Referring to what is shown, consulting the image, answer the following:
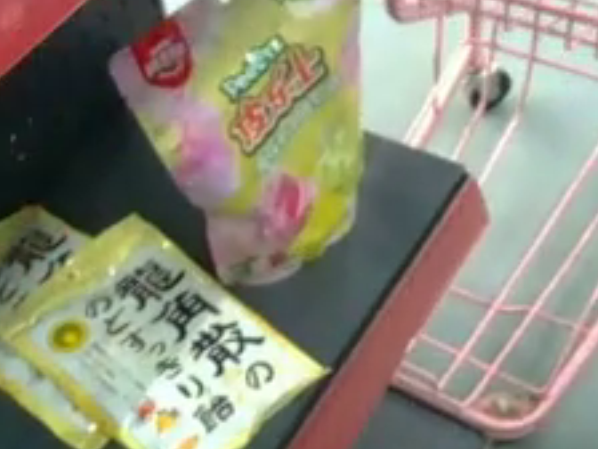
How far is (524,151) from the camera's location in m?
1.342

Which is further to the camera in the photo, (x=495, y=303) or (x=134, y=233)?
(x=495, y=303)

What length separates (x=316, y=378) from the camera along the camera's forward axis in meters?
0.561

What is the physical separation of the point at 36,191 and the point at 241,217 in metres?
0.204

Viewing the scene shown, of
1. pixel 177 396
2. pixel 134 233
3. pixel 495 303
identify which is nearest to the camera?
pixel 177 396

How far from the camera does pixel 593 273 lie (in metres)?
1.200

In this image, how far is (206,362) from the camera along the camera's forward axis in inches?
21.77

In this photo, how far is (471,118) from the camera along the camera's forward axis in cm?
136.5

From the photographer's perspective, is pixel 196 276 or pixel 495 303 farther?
pixel 495 303

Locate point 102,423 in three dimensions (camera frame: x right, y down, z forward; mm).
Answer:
(-124, 125, 533)

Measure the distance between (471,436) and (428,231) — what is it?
15.87 inches

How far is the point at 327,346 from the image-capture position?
58.7cm

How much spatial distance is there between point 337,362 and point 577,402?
634 mm

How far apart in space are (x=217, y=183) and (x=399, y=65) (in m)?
0.927

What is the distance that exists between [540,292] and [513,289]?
0.112ft

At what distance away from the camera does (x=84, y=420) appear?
21.40 inches

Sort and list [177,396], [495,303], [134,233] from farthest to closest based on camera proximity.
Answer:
[495,303]
[134,233]
[177,396]

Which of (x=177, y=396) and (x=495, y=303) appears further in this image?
(x=495, y=303)

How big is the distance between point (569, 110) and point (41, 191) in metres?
0.950

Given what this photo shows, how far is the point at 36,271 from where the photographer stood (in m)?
0.613

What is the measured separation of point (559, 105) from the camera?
140.0 cm

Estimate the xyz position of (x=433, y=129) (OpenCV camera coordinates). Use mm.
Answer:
(199, -139, 1367)

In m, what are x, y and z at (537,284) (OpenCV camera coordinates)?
(0.314, 0.083, 1.196)
